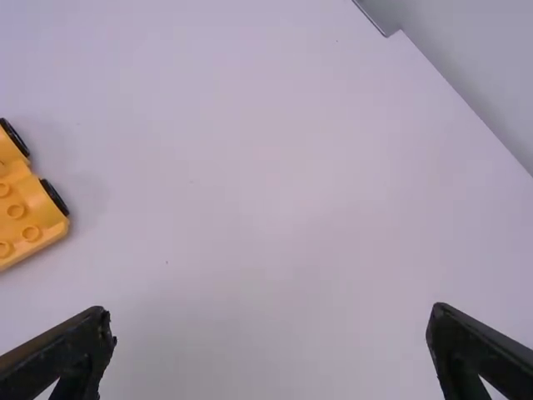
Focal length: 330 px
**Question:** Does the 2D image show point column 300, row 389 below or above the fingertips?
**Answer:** Below.

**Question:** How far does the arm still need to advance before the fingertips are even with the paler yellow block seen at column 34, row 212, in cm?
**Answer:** Roughly 9.5 cm.

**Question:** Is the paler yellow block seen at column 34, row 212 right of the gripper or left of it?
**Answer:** Left.

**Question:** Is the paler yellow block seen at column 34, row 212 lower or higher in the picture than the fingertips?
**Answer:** Higher.

